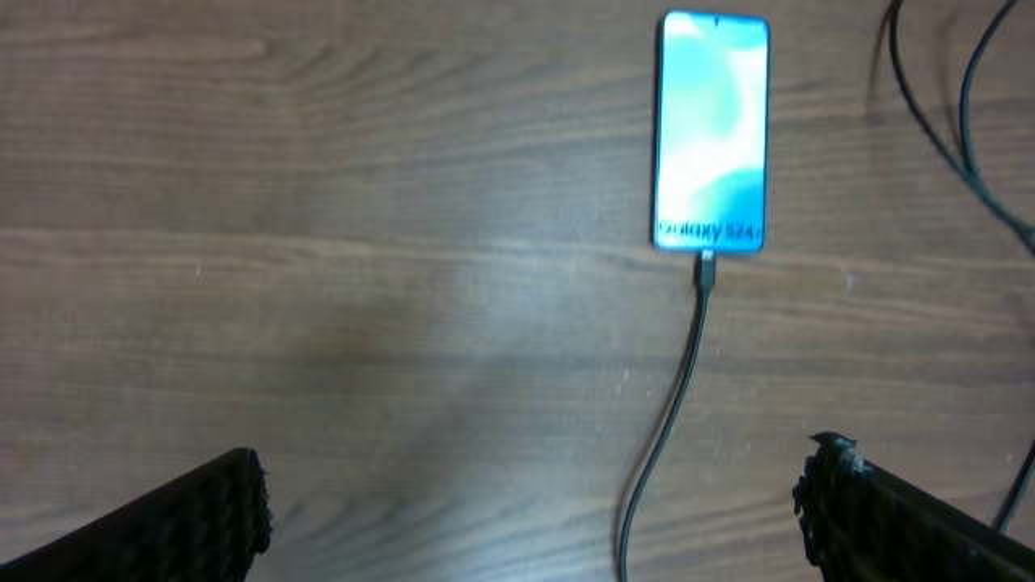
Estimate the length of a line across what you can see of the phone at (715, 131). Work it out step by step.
Actual size ≈ 7.6 cm
Edges: (655, 130), (767, 133)
Size in pixels = √((767 − 655)² + (133 − 130)²) = 112 px
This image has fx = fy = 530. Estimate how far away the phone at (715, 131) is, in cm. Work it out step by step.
Depth = focal length × actual size / size in pixels = 530 × 7.6 / 112 = 36.0 cm
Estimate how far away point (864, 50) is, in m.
0.366
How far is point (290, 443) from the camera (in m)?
0.319
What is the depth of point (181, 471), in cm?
31.2
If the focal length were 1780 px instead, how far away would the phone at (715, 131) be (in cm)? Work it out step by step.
Depth = focal length × actual size / size in pixels = 1780 × 7.6 / 112 = 120.8 cm
